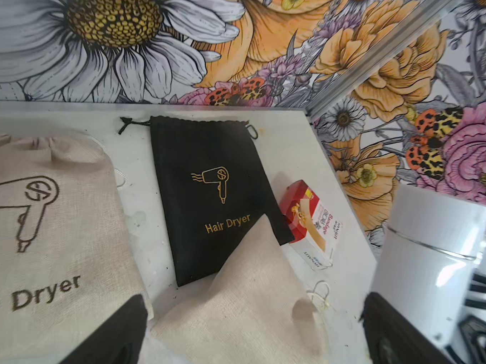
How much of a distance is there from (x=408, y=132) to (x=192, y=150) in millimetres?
534

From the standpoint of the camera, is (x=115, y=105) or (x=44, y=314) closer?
(x=44, y=314)

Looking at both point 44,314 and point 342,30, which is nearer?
point 44,314

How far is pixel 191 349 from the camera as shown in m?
0.282

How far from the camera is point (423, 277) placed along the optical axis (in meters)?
0.181

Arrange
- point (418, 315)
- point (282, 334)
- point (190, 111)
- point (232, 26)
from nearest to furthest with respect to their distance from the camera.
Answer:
point (418, 315)
point (282, 334)
point (232, 26)
point (190, 111)

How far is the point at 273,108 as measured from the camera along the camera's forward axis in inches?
25.48

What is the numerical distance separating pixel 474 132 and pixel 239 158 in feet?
1.671

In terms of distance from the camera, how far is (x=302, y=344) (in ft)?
0.995

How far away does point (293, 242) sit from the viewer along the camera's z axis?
0.459 m

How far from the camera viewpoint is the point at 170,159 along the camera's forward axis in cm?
39.5

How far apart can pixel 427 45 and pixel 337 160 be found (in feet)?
1.130

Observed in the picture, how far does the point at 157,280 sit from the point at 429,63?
69.0cm

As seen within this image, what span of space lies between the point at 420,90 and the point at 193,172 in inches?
22.04

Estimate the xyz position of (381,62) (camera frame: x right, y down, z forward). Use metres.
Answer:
(0.362, -0.291, 0.593)

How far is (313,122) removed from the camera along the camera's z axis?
0.783 meters

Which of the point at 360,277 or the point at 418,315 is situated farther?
the point at 360,277

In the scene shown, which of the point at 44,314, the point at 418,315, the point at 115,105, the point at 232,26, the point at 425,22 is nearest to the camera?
the point at 418,315

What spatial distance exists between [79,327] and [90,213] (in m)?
0.098

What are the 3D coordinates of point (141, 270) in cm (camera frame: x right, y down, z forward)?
(-12.9, 10.7, 32.4)

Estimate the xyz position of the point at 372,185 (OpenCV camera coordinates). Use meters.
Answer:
(0.373, 0.010, 0.670)

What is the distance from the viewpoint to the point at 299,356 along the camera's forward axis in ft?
0.945

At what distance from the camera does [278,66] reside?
1.650ft
